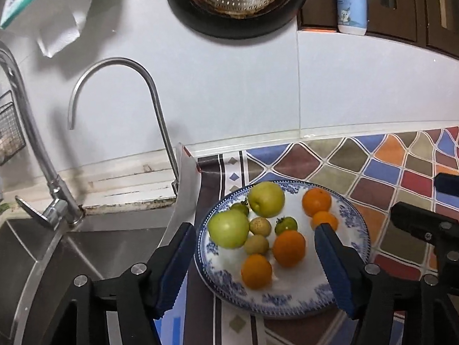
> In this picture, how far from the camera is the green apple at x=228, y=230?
9.4 in.
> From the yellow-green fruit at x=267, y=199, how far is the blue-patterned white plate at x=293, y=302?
5.3 in.
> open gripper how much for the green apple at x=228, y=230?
1.9 in.
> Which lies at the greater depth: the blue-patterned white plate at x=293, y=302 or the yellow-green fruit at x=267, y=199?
The yellow-green fruit.
